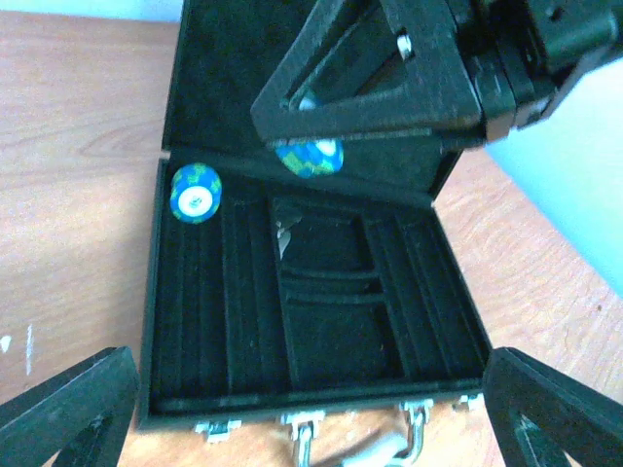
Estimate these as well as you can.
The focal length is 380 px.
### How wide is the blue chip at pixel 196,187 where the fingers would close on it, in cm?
3.9 centimeters

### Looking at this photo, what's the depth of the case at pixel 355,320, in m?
0.332 meters

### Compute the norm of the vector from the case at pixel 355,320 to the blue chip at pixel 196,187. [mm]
175 millimeters

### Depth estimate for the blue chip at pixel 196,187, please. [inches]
11.9 inches

